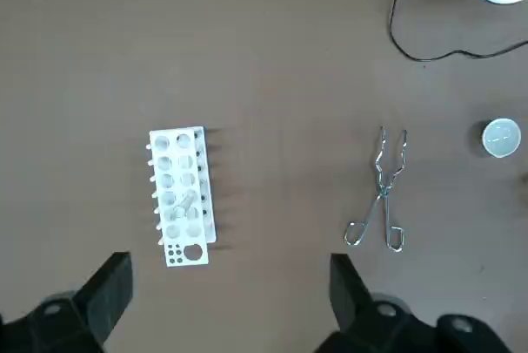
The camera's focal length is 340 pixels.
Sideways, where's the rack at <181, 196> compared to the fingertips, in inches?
Roughly 4.3 in left for the rack at <181, 196>.
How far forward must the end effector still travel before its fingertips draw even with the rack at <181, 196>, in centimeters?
37.5 cm.
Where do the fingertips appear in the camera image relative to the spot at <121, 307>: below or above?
The fingertips appear above the spot at <121, 307> in the camera image.
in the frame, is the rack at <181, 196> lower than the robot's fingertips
No.
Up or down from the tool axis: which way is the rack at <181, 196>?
Go down.
